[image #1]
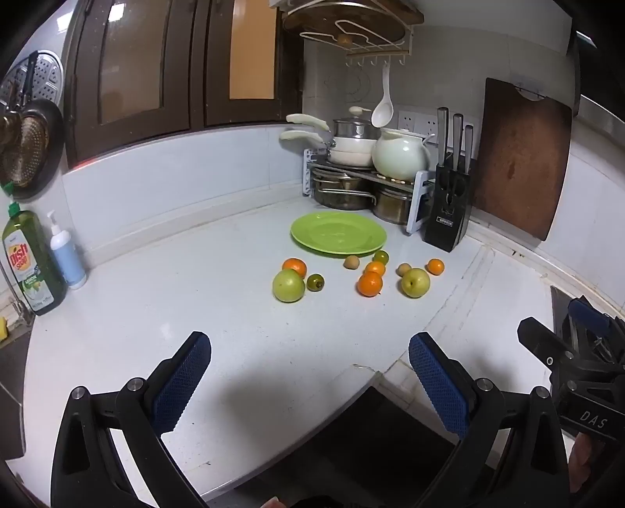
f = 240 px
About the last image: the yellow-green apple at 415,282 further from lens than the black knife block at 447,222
No.

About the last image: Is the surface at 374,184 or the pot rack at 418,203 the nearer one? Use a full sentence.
Of the surface at 374,184 and the pot rack at 418,203, the camera is closer to the pot rack at 418,203.

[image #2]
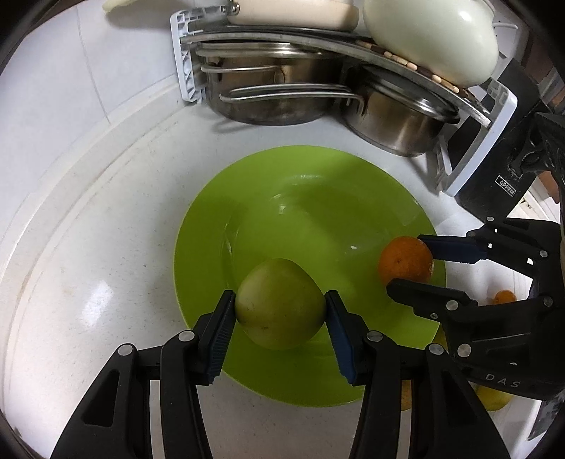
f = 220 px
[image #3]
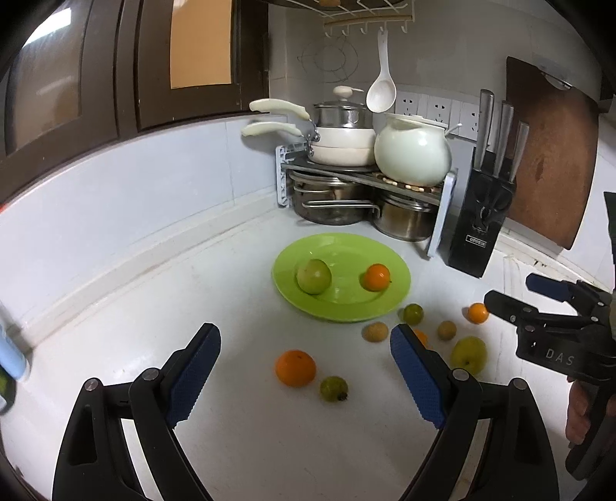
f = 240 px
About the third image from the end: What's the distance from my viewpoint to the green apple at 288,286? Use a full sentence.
The green apple at 288,286 is at a depth of 35.0 cm.

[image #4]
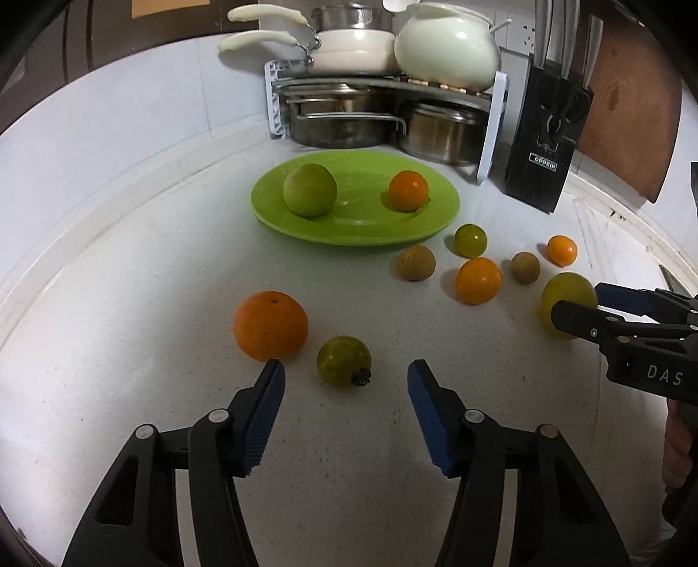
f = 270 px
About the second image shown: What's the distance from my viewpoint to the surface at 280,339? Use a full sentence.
The camera is separated from the surface at 280,339 by 9.6 cm.

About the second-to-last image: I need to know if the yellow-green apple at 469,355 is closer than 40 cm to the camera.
Yes.

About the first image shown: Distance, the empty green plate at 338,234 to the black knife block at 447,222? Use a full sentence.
Taking depth into account, the empty green plate at 338,234 and the black knife block at 447,222 are 27.0 cm apart.

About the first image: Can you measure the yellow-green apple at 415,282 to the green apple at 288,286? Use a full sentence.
The actual distance between the yellow-green apple at 415,282 and the green apple at 288,286 is close to 20.3 cm.

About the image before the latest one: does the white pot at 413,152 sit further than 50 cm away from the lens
No.

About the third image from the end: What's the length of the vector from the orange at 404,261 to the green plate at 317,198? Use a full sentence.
distance from the orange at 404,261 to the green plate at 317,198 is roughly 9.7 cm

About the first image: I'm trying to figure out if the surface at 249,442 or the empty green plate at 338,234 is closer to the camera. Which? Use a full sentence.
Of the empty green plate at 338,234 and the surface at 249,442, the one nearer the lens is the surface at 249,442.

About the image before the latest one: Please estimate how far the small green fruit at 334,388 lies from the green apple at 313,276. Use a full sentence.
Taking depth into account, the small green fruit at 334,388 and the green apple at 313,276 are 15.6 cm apart.

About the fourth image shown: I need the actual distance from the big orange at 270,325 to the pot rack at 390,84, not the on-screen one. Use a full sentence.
As the crow flies, the big orange at 270,325 to the pot rack at 390,84 is 35.3 cm.

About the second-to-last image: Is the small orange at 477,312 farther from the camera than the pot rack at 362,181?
No.

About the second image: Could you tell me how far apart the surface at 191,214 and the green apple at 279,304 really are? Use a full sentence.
The vector from the surface at 191,214 to the green apple at 279,304 has a length of 10.6 cm.

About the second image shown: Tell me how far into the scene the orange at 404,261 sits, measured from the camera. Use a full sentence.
From the look of it, the orange at 404,261 is 12.7 cm from the camera.

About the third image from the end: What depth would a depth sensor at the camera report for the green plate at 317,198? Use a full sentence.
The distance between the lens and the green plate at 317,198 is 19.4 cm.

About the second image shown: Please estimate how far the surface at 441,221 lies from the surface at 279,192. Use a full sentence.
The estimated distance from the surface at 279,192 to the surface at 441,221 is 18.9 cm.

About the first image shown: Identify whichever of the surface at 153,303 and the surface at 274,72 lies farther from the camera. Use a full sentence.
Between the surface at 153,303 and the surface at 274,72, the greater distance from the camera belongs to the surface at 274,72.

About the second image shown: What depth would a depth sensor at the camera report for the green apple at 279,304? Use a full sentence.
Seen from the camera, the green apple at 279,304 lies at a depth of 9.5 cm.

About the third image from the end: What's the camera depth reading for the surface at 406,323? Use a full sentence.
The surface at 406,323 has a depth from the camera of 13.4 cm.

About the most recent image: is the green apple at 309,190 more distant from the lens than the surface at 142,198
No.

